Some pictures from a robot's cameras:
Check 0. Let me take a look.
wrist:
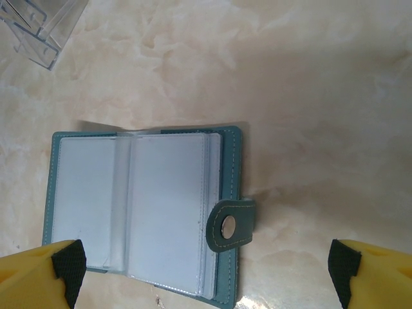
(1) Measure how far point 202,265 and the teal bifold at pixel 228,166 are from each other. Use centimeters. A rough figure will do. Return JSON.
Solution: {"estimate_cm": 6}
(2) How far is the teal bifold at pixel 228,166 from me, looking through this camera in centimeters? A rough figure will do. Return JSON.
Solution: {"estimate_cm": 15}
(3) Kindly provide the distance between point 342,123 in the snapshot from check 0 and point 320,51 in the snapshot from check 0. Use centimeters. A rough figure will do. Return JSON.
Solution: {"estimate_cm": 4}
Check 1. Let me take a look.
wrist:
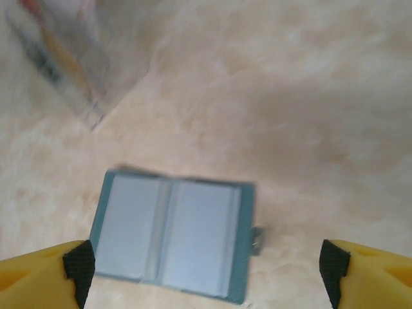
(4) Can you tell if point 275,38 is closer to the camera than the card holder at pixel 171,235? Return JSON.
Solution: {"estimate": false}
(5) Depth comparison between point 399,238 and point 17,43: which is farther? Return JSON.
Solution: {"estimate": "point 17,43"}
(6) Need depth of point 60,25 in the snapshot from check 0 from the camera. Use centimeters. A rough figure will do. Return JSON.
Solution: {"estimate_cm": 24}
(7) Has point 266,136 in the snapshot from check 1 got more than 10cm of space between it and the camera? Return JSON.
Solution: {"estimate": true}
